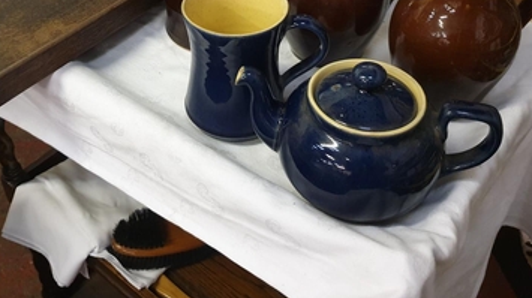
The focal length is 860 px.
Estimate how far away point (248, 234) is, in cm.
81.7
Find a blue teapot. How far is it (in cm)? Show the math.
Location: (364, 137)
Opposite edges: (254, 122), (490, 154)
Size in pixels = sqrt((490 - 254)^2 + (154 - 122)^2) = 238 px
True size: about 20.6 cm
Depth = focal length * true size / size in pixels = 860 * 20.6 / 238 = 74.4 cm
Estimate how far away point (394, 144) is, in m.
0.721
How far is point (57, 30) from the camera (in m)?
0.919
